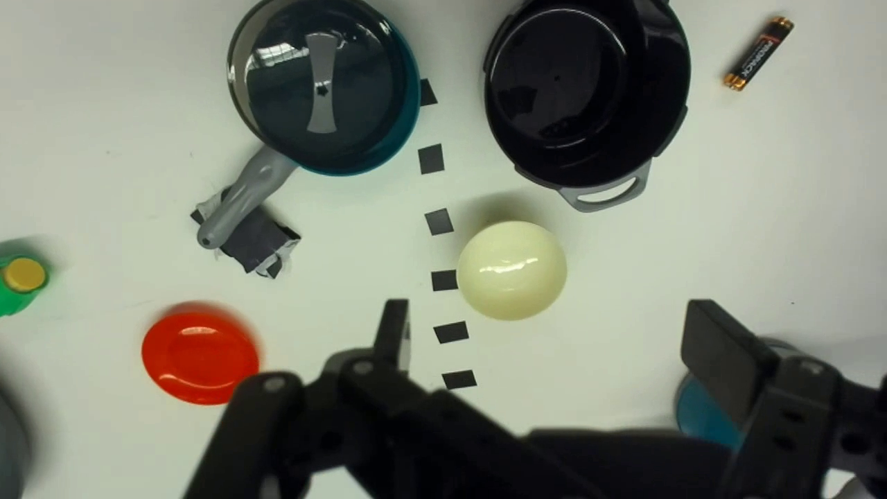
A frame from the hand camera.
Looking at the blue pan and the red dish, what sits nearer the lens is the blue pan.
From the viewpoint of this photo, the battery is 33 cm away.
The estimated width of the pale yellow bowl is 8 cm.
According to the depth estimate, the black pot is 35 cm from the camera.
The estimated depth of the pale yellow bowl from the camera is 39 cm.
